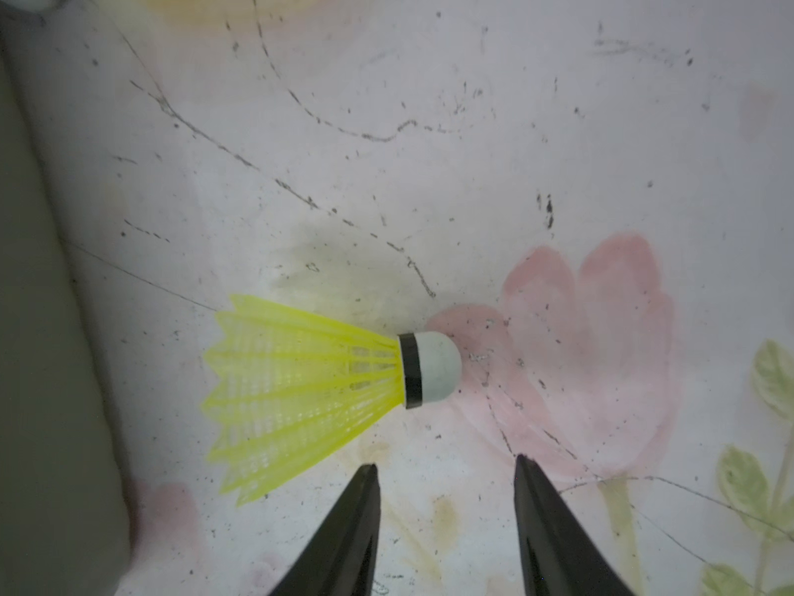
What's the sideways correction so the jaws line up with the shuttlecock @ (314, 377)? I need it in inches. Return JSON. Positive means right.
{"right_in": -2.2}

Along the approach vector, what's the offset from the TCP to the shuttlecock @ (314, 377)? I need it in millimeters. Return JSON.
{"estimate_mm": 49}

